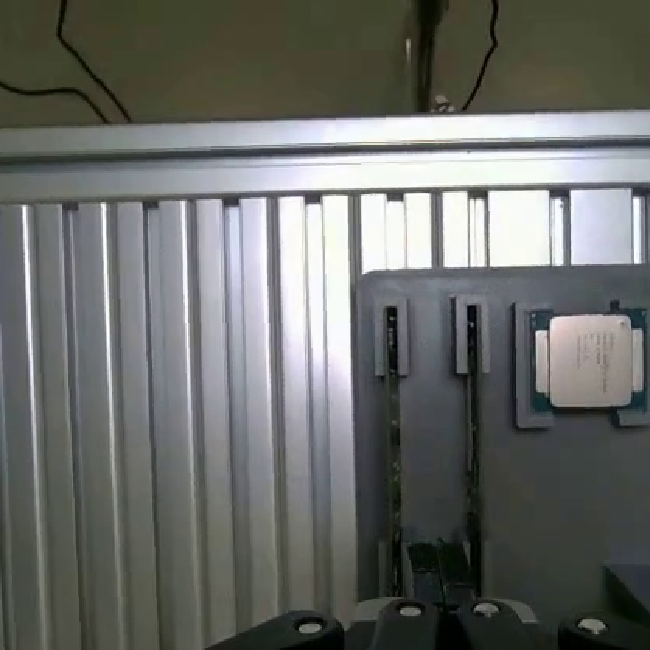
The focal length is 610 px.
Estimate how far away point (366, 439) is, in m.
0.294
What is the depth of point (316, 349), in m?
0.297
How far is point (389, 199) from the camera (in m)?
0.296
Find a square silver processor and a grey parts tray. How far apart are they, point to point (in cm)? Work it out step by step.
Square silver processor: pixel (591, 345), depth ≈ 27.5 cm
Grey parts tray: pixel (583, 490), depth ≈ 29.0 cm
Gap in the image plane ≈ 6.8 cm
Depth gap = 29.0 − 27.5 = 1.5 cm
Distance = √(gap in the image plane² + depth gap²) = √(6.8² + 1.5²) = 7.0 cm
